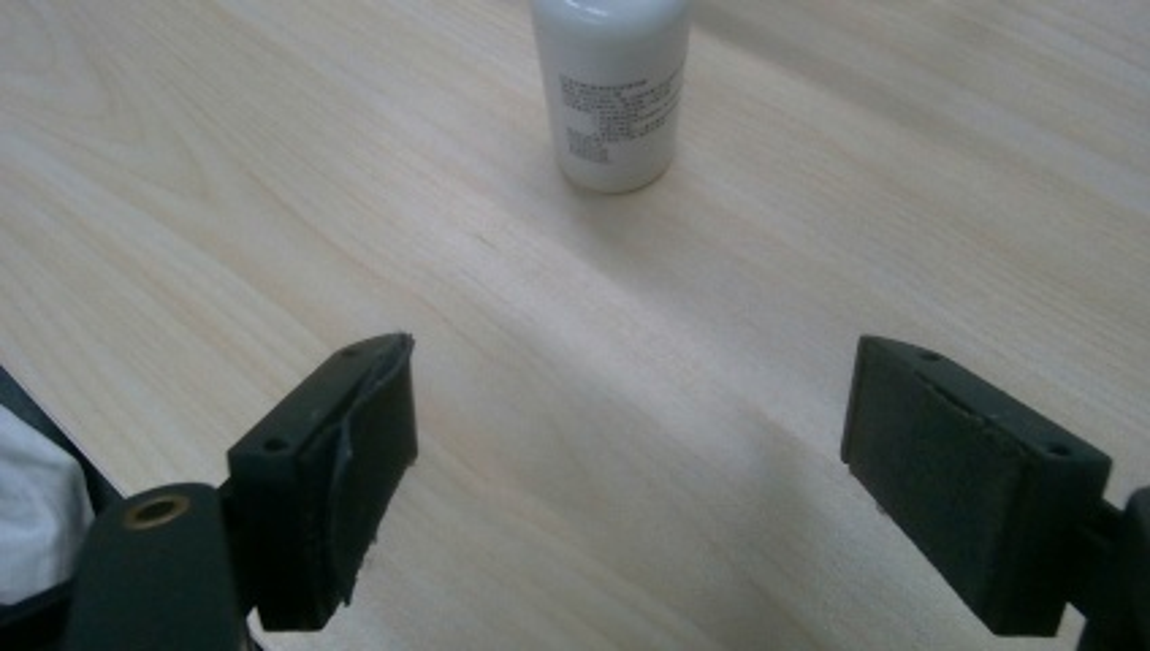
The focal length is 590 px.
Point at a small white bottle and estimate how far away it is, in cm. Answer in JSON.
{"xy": [608, 42], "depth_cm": 10.2}
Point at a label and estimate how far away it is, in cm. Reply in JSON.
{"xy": [627, 109], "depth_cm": 11.7}
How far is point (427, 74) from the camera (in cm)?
16.5
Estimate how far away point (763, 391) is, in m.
0.13
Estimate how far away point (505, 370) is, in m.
0.13
